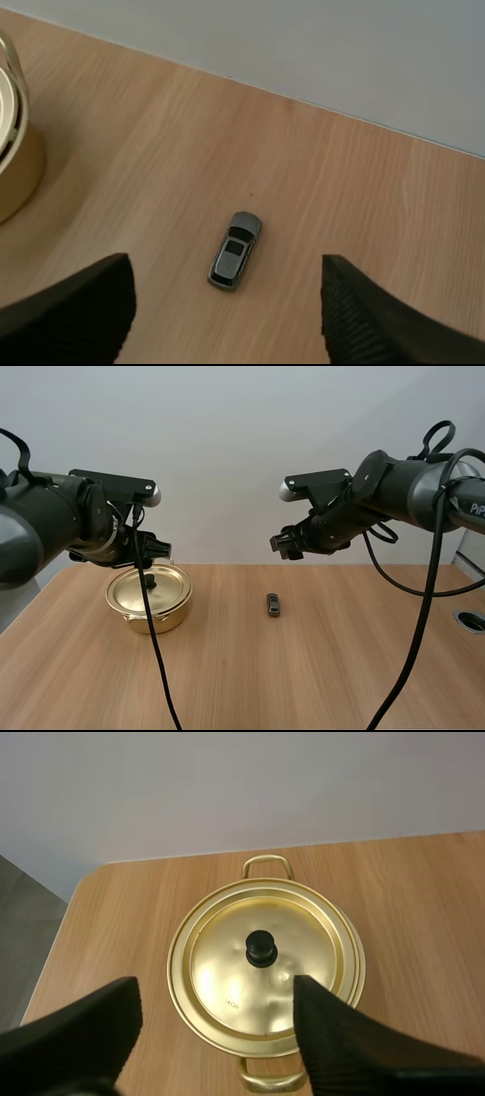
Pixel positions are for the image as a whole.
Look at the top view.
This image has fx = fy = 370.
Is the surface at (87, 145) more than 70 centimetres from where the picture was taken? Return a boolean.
False
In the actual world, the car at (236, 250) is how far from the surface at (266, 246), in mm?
35
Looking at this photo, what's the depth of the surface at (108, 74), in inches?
16.2
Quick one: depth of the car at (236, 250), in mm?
296
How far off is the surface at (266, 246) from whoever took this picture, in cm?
31.9
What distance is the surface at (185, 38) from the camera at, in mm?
372
